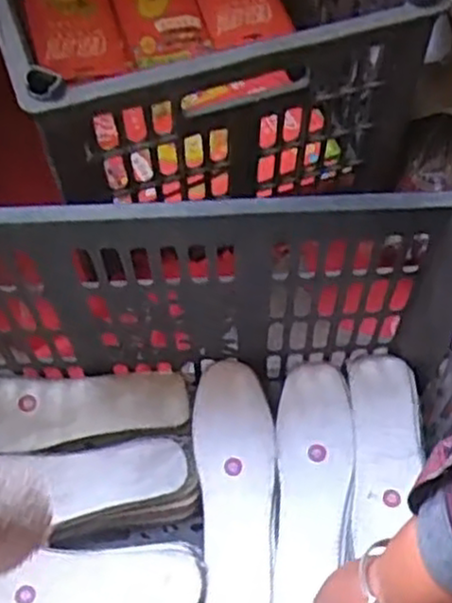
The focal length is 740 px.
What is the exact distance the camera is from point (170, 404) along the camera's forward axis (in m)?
0.67

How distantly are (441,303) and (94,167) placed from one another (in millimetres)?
303

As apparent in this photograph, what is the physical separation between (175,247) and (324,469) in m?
0.24

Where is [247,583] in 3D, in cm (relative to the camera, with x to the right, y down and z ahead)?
(1.7, 23.3, 59.6)

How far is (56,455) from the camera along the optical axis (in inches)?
25.26

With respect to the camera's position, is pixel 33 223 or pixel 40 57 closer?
pixel 33 223

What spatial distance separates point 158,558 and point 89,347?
0.19 m

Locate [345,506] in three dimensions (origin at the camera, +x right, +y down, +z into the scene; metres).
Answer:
(0.103, 0.176, 0.619)

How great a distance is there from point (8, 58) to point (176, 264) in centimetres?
19.8

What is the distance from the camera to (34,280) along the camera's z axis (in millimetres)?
552

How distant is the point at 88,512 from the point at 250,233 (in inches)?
10.85

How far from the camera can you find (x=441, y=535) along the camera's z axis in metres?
0.37

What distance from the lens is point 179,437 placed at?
65.5cm

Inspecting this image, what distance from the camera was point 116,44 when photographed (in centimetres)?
85.8

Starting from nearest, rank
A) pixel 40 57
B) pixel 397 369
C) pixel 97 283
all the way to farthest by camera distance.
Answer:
pixel 97 283 → pixel 397 369 → pixel 40 57

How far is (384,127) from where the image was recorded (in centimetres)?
72.2

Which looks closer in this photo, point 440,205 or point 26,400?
point 440,205

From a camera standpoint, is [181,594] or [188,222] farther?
[181,594]

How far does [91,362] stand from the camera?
661mm

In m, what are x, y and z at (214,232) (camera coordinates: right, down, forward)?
(-0.008, -0.046, 0.510)

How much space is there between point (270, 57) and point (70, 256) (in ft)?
0.70

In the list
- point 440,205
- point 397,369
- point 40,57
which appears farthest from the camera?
point 40,57

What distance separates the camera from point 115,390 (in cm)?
67.0
